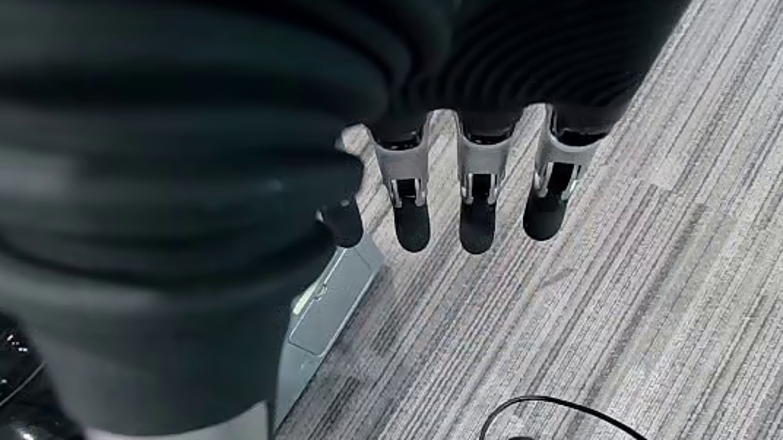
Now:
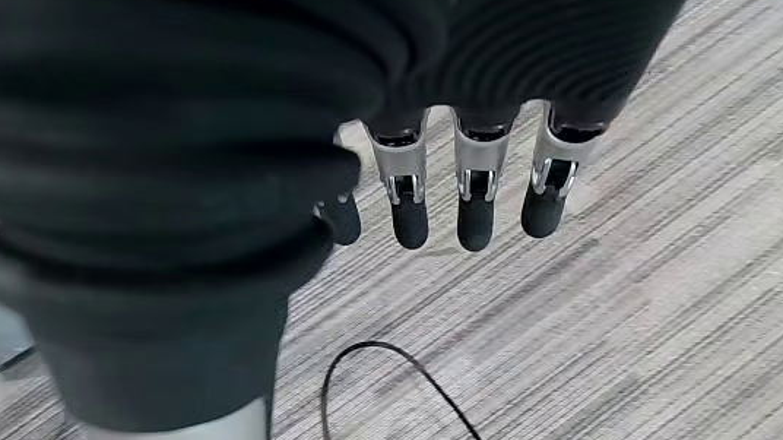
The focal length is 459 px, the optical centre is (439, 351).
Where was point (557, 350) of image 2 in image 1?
[722, 322]
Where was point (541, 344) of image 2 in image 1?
[704, 323]
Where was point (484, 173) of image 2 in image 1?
on the gripper
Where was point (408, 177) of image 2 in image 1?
on the gripper
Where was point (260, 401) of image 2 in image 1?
on the gripper
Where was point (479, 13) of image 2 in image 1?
on the gripper
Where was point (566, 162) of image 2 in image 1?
on the gripper
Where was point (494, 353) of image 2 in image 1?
[663, 351]
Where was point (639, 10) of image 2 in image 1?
on the gripper
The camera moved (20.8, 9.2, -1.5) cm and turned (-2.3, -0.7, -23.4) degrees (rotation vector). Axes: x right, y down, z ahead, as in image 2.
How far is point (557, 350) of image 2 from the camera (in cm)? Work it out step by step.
Match in image 1: (722, 322)
Lens distortion: small
With the camera's turn undone = (722, 322) rotated by (2.3, 0.7, 23.4) degrees = (721, 420)
Parallax in x = 721 - 557 = 164 px
Pixels from centre = 721 - 439 = 282 px
Depth = (focal length × move right - pixels from centre × move ahead) / parallax = (459 × 20.8 - 282 × (-1.5)) / 164 = (9547.2 - (-423)) / 164 = 9970.2 / 164 = 60.8 cm
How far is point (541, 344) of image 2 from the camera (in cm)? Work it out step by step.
Match in image 1: (704, 323)
Lens distortion: small
With the camera's turn undone = (704, 323) rotated by (2.3, 0.7, 23.4) degrees = (704, 414)
Parallax in x = 704 - 541 = 163 px
Pixels from centre = 704 - 439 = 265 px
Depth = (focal length × move right - pixels from centre × move ahead) / parallax = (459 × 20.8 - 265 × (-1.5)) / 163 = (9547.2 - (-397.5)) / 163 = 9944.7 / 163 = 61.0 cm
